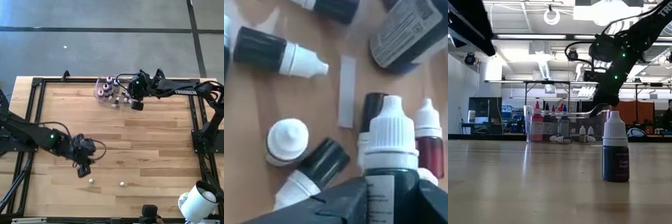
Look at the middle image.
Does the point at (390, 47) or the point at (282, 198) sit farther from the camera? Return JSON. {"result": "point at (390, 47)"}
Guess how far the larger dark bottle at (439, 2) is from the lens. Measure in cm. A rough figure will do. Return JSON. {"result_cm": 15}
how about the point at (431, 64), is it farther than 40 cm from the camera
Return JSON. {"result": false}
